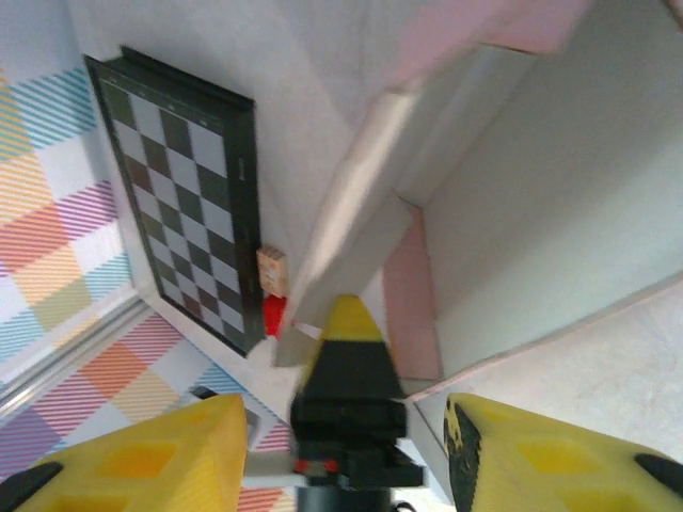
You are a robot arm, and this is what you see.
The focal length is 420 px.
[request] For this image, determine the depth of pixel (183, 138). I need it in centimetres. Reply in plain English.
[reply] Pixel (183, 138) is at a depth of 37.5 centimeters.
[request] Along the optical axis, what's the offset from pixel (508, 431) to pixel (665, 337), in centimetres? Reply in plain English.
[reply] With pixel (508, 431) set to zero depth, pixel (665, 337) sits at 19.2 centimeters.
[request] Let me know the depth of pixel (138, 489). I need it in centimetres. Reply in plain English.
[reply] Relative to the camera, pixel (138, 489) sits at a depth of 5.8 centimeters.
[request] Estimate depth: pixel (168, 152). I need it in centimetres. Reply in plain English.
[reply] Pixel (168, 152) sits 40.2 centimeters from the camera.
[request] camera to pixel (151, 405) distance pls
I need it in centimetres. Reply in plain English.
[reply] In camera coordinates, pixel (151, 405) has a depth of 77.8 centimeters.
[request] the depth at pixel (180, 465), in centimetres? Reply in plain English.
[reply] The z-distance from the camera to pixel (180, 465) is 6.3 centimeters.
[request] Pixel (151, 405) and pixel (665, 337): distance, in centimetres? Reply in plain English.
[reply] From pixel (151, 405) to pixel (665, 337) it is 79.0 centimeters.
